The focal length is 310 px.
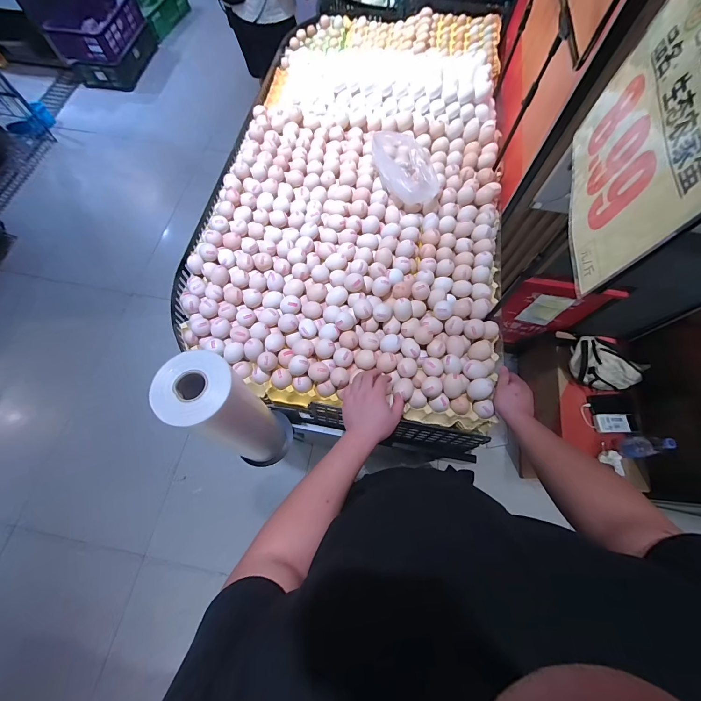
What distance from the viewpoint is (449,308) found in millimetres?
700

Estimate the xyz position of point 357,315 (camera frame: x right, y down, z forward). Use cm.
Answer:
(1.5, -8.0, 70.8)

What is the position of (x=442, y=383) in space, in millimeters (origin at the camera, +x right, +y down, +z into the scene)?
(199, 72, 677)

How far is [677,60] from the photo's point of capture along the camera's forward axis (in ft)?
1.044

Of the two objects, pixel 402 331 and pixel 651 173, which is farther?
pixel 402 331

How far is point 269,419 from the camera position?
601 millimetres

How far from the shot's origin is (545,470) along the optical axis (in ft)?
1.704

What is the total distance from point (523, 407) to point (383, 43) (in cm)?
146.1

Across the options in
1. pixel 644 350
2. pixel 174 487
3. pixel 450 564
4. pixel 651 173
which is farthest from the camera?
pixel 174 487

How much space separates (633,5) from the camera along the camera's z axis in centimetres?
49.1

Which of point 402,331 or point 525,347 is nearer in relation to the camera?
point 402,331

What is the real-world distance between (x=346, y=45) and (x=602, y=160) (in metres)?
1.305

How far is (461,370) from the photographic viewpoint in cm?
68.8

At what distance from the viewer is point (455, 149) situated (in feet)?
3.075

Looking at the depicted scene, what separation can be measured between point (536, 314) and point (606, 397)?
17.44 inches

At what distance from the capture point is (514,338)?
5.078ft

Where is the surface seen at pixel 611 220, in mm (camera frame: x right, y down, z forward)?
(298, -148, 357)

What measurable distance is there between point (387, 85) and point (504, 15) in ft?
2.329

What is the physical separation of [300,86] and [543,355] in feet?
4.698

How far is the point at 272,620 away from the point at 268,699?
0.053m

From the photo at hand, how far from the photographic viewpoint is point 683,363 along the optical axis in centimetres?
118.6

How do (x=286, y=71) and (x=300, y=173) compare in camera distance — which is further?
(x=286, y=71)

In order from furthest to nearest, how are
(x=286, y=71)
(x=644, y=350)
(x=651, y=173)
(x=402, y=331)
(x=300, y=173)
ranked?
(x=644, y=350) → (x=286, y=71) → (x=300, y=173) → (x=402, y=331) → (x=651, y=173)
